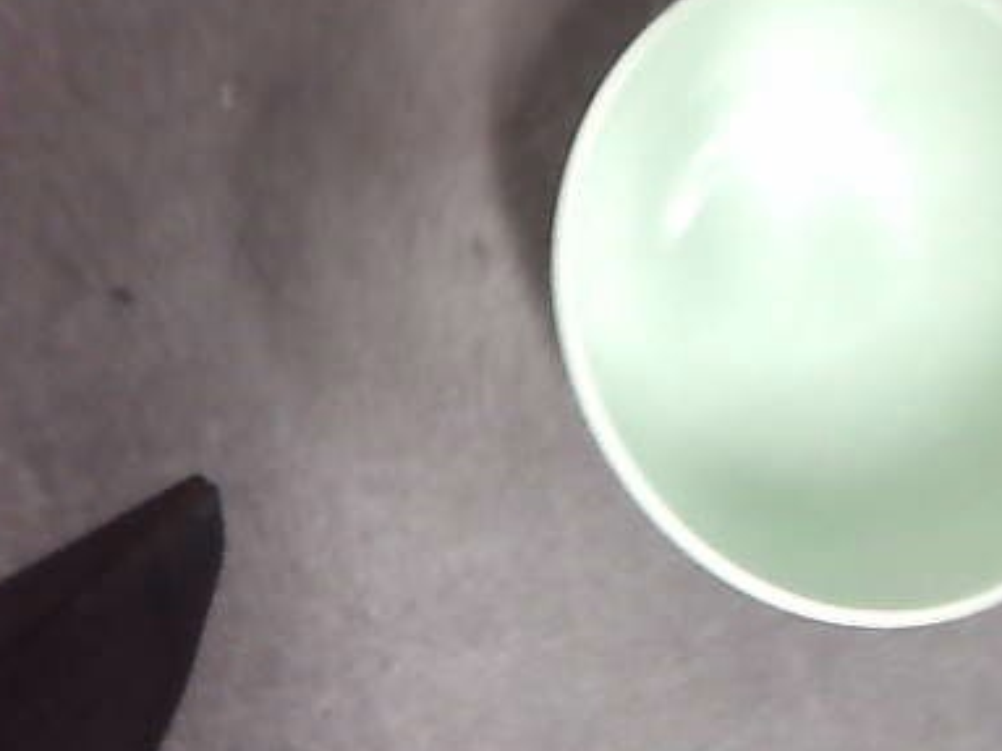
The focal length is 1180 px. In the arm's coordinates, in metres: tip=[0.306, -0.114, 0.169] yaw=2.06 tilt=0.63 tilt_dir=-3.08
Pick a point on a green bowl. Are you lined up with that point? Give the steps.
Green bowl: at (862, 276)
Going straight down, the gripper lands at: (481, 487)
Gap right in the picture ≈ 0.091 m
Gap up in the picture ≈ 0.049 m
Picture right, in the arm's axes = (cos(yaw), sin(yaw)) = (cos(2.06), sin(2.06)) = (-0.470, 0.883)
Picture up, in the arm's axes = (-sin(yaw), cos(yaw)) = (-0.883, -0.470)
Move = gap right · picture right + gap up · picture up = 0.091 · (-0.470, 0.883) + 0.049 · (-0.883, -0.470) = (-0.086, 0.057) m
Goal = tip + move = (0.306, -0.114) + (-0.086, 0.057) = (0.220, -0.057) m
Distance to move = √((-0.086)² + 0.057²) = 0.103 m
Lined up (within 0.02 m)? 0.103 ≥ 0.02, so no
